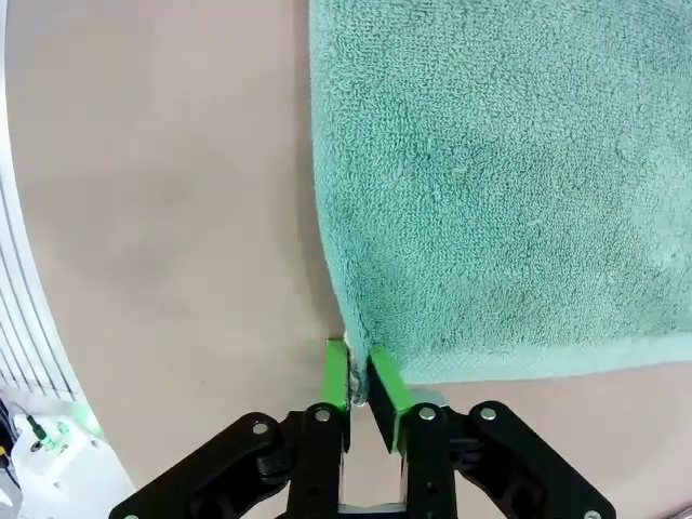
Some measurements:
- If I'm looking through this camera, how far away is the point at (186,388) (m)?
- 0.168 m
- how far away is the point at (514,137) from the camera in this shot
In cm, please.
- 11.9 cm
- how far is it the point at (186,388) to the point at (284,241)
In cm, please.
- 9.0 cm
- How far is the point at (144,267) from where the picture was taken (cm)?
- 14.5 cm
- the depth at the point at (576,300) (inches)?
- 5.5 in
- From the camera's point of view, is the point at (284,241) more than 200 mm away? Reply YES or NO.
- NO
